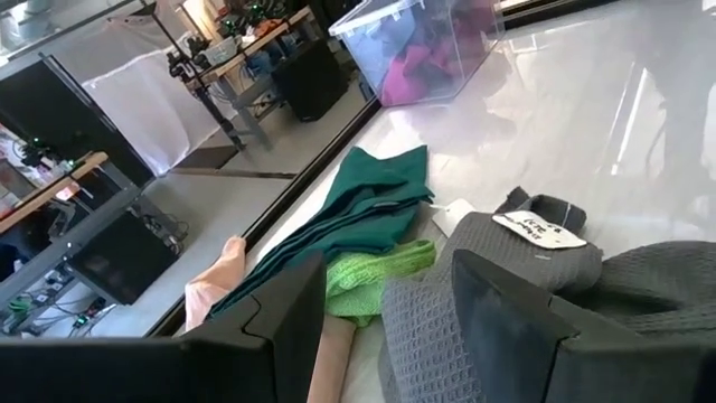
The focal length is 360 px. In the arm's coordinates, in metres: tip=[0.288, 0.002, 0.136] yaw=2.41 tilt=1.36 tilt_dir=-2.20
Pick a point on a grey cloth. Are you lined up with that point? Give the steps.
Grey cloth: at (501, 249)
Going straight down, the gripper lands at: (457, 373)
Gap right in the image: about 0.037 m
Gap up in the image: about 0.077 m
Image right, in the arm's axes = (cos(yaw), sin(yaw)) = (cos(2.41), sin(2.41)) = (-0.744, 0.668)
Image up, in the arm's axes = (-sin(yaw), cos(yaw)) = (-0.668, -0.744)
Move = gap right * image right + gap up * image up = 0.037 * (-0.744, 0.668) + 0.077 * (-0.668, -0.744) = (-0.079, -0.033) m
New position = tip + move = (0.288, 0.002) + (-0.079, -0.033) = (0.209, -0.031) m
Distance to move = sqrt((-0.079)^2 + (-0.033)^2) = 0.086 m
Lined up (within 0.02 m)? 0.086 >= 0.02, so no
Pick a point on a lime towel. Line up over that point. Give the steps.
Lime towel: at (375, 274)
Going straight down, the gripper lands at: (457, 373)
Gap right in the image: about -0.043 m
Gap up in the image: about 0.094 m
Image right, in the arm's axes = (cos(yaw), sin(yaw)) = (cos(2.41), sin(2.41)) = (-0.744, 0.668)
Image up, in the arm's axes = (-sin(yaw), cos(yaw)) = (-0.668, -0.744)
Move = gap right * image right + gap up * image up = -0.043 * (-0.744, 0.668) + 0.094 * (-0.668, -0.744) = (-0.031, -0.099) m
New position = tip + move = (0.288, 0.002) + (-0.031, -0.099) = (0.257, -0.097) m
Distance to move = sqrt((-0.031)^2 + (-0.099)^2) = 0.104 m
Lined up to begin with (within 0.02 m)? 0.104 >= 0.02, so no
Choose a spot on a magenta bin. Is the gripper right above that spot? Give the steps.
Magenta bin: at (431, 50)
Going straight down, the gripper lands at: (457, 373)
Gap right in the image: about 0.067 m (as if seen from straight overhead; perspective puts the point's pixel left of the landing spot)
Gap up in the image: about 0.438 m
Image right, in the arm's axes = (cos(yaw), sin(yaw)) = (cos(2.41), sin(2.41)) = (-0.744, 0.668)
Image up, in the arm's axes = (-sin(yaw), cos(yaw)) = (-0.668, -0.744)
Move = gap right * image right + gap up * image up = 0.067 * (-0.744, 0.668) + 0.438 * (-0.668, -0.744) = (-0.342, -0.281) m
New position = tip + move = (0.288, 0.002) + (-0.342, -0.281) = (-0.054, -0.279) m
Distance to move = sqrt((-0.342)^2 + (-0.281)^2) = 0.443 m
Lined up (within 0.02 m)? 0.443 >= 0.02, so no
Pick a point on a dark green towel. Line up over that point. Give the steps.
Dark green towel: at (364, 207)
Going straight down, the gripper lands at: (457, 373)
Gap right in the image: about -0.052 m
Gap up in the image: about 0.182 m
Image right, in the arm's axes = (cos(yaw), sin(yaw)) = (cos(2.41), sin(2.41)) = (-0.744, 0.668)
Image up, in the arm's axes = (-sin(yaw), cos(yaw)) = (-0.668, -0.744)
Move = gap right * image right + gap up * image up = -0.052 * (-0.744, 0.668) + 0.182 * (-0.668, -0.744) = (-0.083, -0.170) m
New position = tip + move = (0.288, 0.002) + (-0.083, -0.170) = (0.205, -0.168) m
Distance to move = sqrt((-0.083)^2 + (-0.170)^2) = 0.189 m
Lined up to begin with (within 0.02 m)? 0.189 >= 0.02, so no
